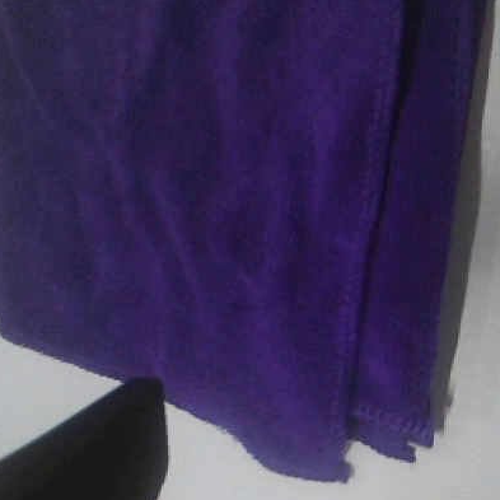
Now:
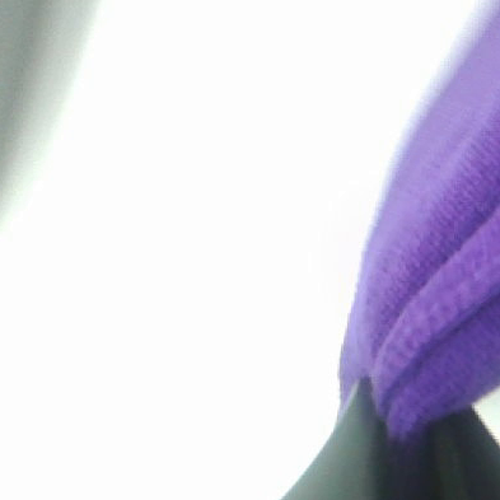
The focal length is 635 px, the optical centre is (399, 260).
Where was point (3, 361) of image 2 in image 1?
out of view
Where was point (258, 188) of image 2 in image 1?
out of view
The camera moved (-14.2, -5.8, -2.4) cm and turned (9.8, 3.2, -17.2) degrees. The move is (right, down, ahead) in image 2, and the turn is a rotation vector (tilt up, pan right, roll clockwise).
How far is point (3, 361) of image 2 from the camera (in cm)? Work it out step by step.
Match in image 1: out of view, so can't triangulate
Estimated depth ≈ 33.9 cm
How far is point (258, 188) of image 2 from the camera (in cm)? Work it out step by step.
Match in image 1: out of view, so can't triangulate
Estimated depth ≈ 27.5 cm
